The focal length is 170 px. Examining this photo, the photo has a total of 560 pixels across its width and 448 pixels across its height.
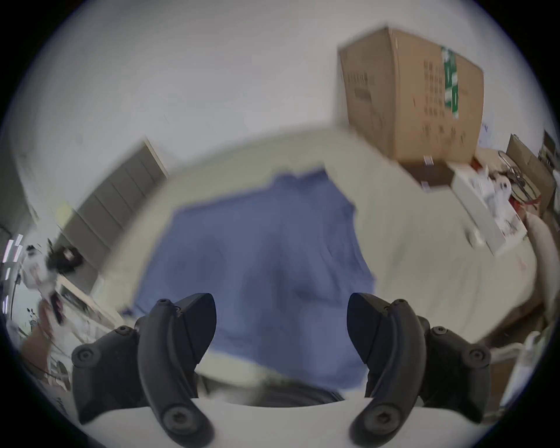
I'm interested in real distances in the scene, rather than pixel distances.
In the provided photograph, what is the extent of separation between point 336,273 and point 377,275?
3.31 inches

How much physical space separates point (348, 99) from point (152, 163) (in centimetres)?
151.3

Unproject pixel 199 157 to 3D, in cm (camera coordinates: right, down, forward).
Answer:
(-63.6, -52.9, 114.3)

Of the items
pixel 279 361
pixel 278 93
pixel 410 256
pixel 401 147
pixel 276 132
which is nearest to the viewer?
pixel 279 361

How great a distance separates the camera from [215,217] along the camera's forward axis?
0.53m

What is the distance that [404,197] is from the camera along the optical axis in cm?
39.2

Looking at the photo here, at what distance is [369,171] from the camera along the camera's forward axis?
508 mm

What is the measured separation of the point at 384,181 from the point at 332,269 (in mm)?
357

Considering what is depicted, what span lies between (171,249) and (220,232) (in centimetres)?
20.5

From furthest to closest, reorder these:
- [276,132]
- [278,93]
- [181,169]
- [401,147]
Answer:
[181,169]
[276,132]
[278,93]
[401,147]

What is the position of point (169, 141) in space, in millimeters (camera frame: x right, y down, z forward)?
(-880, -658, 1016)

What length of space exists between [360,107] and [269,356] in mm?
1033

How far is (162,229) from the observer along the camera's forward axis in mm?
596

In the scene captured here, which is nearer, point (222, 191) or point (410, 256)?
point (410, 256)

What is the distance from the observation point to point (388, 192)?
42.0cm

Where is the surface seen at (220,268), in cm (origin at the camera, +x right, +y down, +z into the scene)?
(-14.9, 10.9, 38.6)

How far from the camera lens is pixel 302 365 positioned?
0.20m

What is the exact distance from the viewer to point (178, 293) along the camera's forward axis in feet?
1.18

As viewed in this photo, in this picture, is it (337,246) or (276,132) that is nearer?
(337,246)

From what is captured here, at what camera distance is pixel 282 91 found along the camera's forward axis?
2.653 ft

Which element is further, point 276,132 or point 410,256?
point 276,132

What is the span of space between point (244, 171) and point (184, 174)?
57.5cm

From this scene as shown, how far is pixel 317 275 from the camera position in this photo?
315 mm
